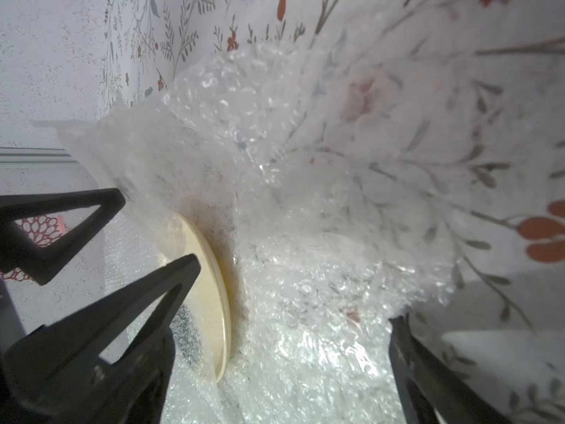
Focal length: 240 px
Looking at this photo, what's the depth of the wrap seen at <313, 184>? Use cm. 12.5 cm
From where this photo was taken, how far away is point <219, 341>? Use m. 0.211 m
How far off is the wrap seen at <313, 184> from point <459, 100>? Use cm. 6.6 cm
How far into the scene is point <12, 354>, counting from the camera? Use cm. 8.6 cm
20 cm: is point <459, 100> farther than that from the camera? No
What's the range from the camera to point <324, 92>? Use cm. 11.2 cm
